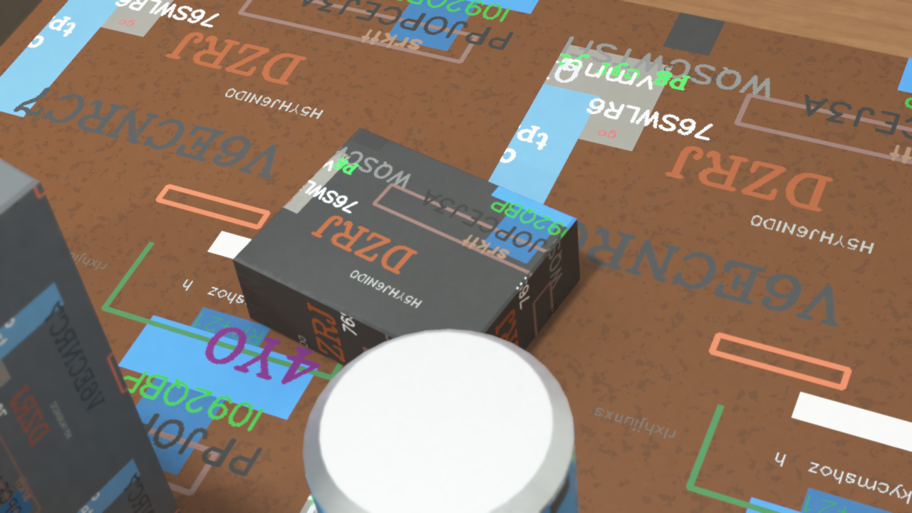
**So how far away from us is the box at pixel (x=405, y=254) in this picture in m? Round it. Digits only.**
0.46

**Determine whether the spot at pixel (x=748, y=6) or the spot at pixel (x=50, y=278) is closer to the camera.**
spot at pixel (x=50, y=278)

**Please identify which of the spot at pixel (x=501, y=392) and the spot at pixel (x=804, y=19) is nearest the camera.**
spot at pixel (x=501, y=392)

